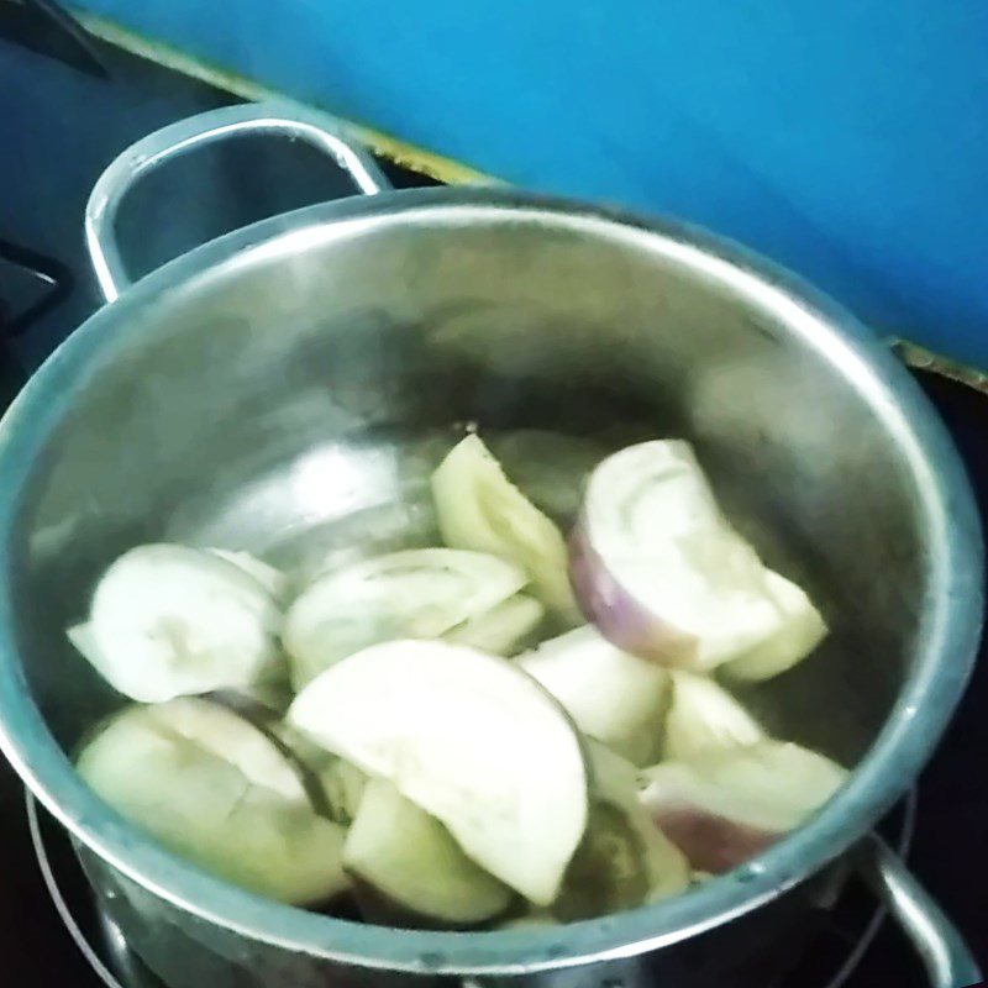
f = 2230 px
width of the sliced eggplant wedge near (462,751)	3.5 centimeters
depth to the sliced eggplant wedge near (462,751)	46.8 centimeters
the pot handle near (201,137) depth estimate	52.6 centimeters
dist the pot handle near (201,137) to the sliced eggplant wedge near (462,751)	16.2 centimeters
